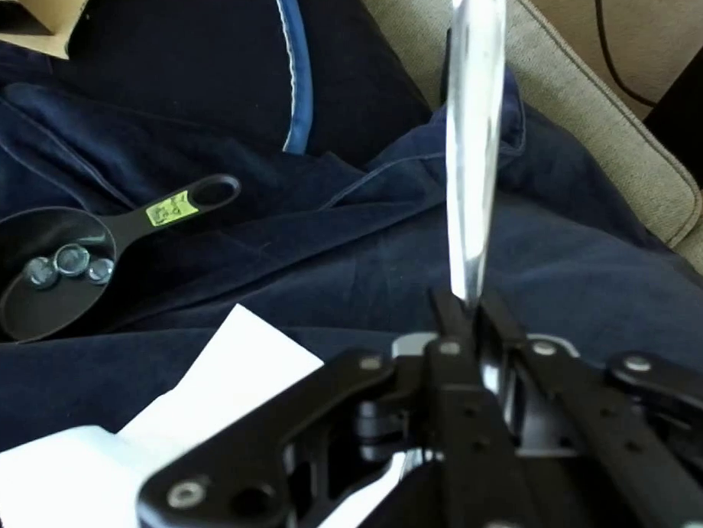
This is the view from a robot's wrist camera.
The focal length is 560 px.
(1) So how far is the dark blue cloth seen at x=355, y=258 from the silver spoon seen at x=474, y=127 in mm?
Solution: ~194 mm
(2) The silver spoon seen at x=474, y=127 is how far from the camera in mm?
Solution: ~156 mm
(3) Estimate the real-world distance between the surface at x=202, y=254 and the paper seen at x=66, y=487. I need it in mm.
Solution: ~141 mm
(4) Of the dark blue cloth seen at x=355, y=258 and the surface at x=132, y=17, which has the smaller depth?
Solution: The dark blue cloth seen at x=355, y=258
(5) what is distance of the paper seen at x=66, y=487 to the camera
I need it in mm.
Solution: ~261 mm
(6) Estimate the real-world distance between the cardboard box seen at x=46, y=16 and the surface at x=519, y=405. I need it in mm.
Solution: ~415 mm
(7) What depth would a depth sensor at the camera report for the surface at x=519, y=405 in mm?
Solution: ~125 mm
